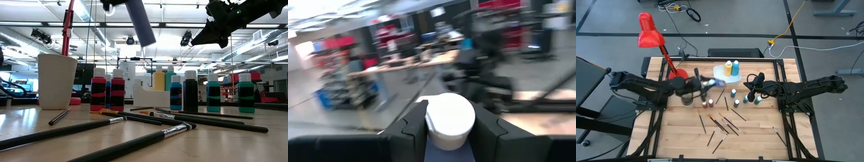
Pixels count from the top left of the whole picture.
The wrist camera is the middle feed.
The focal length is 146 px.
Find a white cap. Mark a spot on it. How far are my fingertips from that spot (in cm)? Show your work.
Where the fingertips would meet: at (446, 107), depth ≈ 11.0 cm
White cap: at (448, 119), depth ≈ 7.9 cm
Forward = object depth − fingertip depth = 7.9 − 11.0 = -3.1 cm
Right of the fingertips ≈ -0.2 cm
Down from the fingertips ≈ 0.1 cm
Straight-line distance = √(forward² + right² + down²) = √((-3.1)² + (-0.2)² + 0.1²) = 3.1 cm
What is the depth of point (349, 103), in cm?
294.9
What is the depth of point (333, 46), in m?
2.571
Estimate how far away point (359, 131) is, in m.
2.238
